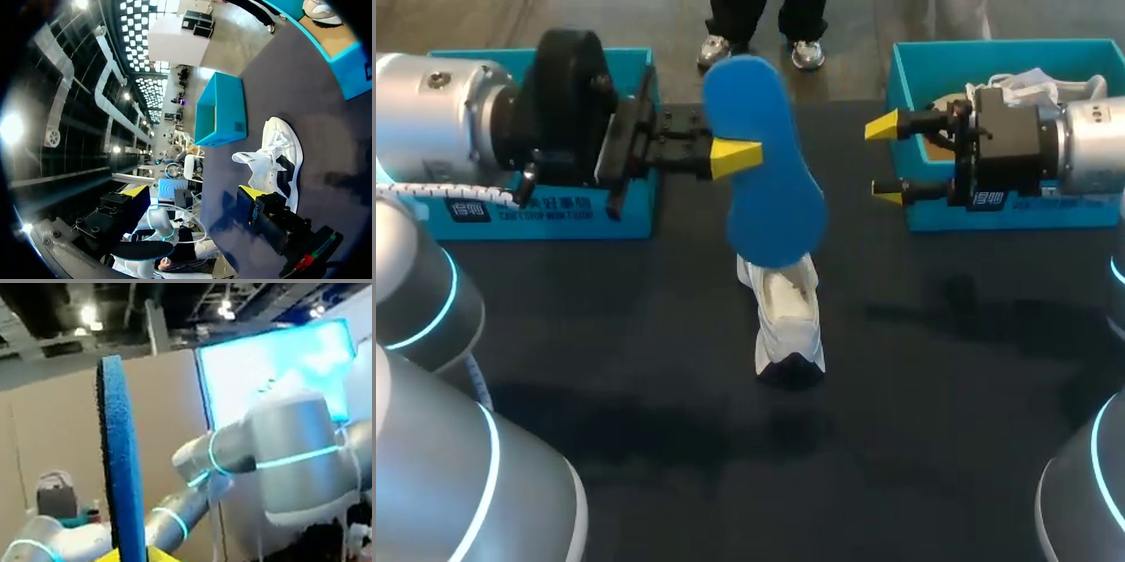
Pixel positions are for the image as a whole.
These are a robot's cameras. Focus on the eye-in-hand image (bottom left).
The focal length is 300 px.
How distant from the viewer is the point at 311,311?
7.295 m

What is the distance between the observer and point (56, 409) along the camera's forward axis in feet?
7.057

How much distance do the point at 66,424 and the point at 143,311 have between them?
5.216 metres

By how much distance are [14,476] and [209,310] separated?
20.925 feet

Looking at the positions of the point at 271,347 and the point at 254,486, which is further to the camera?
the point at 254,486

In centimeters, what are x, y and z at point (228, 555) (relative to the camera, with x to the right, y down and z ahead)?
(36.9, 107.5, 222.7)

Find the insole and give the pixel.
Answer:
(120, 469)

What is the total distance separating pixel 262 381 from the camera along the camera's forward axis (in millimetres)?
1840

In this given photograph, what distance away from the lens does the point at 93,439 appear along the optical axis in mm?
2141

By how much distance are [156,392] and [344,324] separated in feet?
4.587

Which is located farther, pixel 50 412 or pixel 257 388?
pixel 50 412

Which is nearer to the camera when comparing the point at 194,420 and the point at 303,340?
the point at 303,340

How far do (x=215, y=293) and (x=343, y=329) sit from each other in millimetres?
5670

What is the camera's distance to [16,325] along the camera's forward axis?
5.635m

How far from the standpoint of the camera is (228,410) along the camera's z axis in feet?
6.389

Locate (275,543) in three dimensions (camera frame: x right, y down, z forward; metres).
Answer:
(0.812, 1.037, 2.363)

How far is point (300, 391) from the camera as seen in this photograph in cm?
35.8

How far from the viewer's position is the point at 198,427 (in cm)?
214.8
